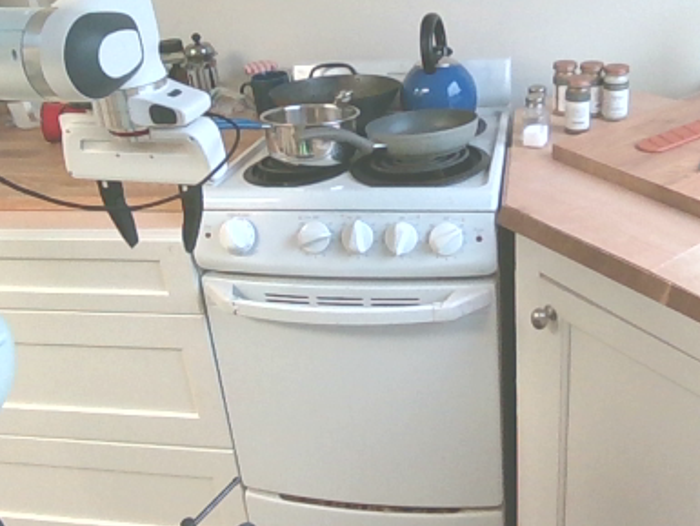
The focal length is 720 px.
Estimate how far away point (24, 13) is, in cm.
69.9
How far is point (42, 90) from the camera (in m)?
0.699
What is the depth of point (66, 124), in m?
0.853
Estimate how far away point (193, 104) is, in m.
0.811
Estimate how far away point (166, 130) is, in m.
0.808
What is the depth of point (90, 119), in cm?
84.5
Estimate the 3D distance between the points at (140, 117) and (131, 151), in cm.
6.6
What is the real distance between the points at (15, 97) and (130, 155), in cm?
15.5
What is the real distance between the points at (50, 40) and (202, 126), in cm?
19.2
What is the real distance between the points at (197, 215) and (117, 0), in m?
0.275
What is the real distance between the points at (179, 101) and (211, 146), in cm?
6.3
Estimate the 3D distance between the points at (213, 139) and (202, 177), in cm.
4.6
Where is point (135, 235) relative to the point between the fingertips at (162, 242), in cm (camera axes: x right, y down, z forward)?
-3.8, -0.9, 0.8
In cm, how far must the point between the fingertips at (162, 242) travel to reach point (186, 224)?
6.1
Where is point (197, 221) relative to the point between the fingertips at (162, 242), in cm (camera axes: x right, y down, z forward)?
5.1, -2.9, -2.5
